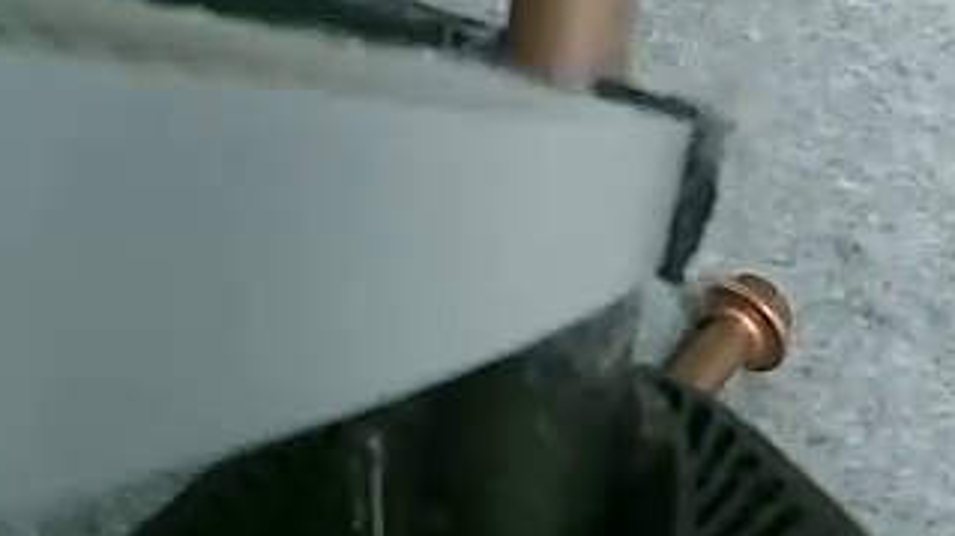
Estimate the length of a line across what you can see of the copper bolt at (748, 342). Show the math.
Actual size ~ 1.7 cm
Edge pixels: (698, 317), (779, 358)
Size in pixels = sqrt((779 - 698)**2 + (358 - 317)**2) = 91 px
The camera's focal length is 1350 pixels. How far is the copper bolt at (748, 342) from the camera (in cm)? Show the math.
Distance = focal length * actual size / size in pixels = 1350 * 1.7 / 91 = 25.2 cm
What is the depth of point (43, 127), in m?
0.060
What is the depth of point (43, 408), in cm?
6.1
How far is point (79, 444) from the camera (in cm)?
6.2
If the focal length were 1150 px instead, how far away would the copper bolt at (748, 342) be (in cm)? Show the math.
Distance = focal length * actual size / size in pixels = 1150 * 1.7 / 91 = 21.5 cm
